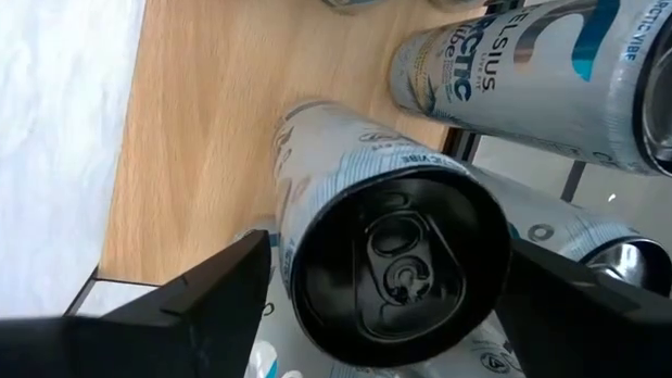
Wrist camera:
The point at (30, 286) appears at a camera distance of 25.2 cm.
The upright white can at pixel (395, 256) appears at a camera distance of 8.9 cm.
The point at (250, 151) appears at a camera distance of 22.4 cm.
The point at (321, 89) appears at a camera distance of 22.3 cm.
The point at (552, 139) appears at a camera distance of 12.0 cm.
The point at (308, 61) appears at a camera distance of 21.6 cm.
The camera sees the point at (92, 28) at a depth of 21.9 cm.
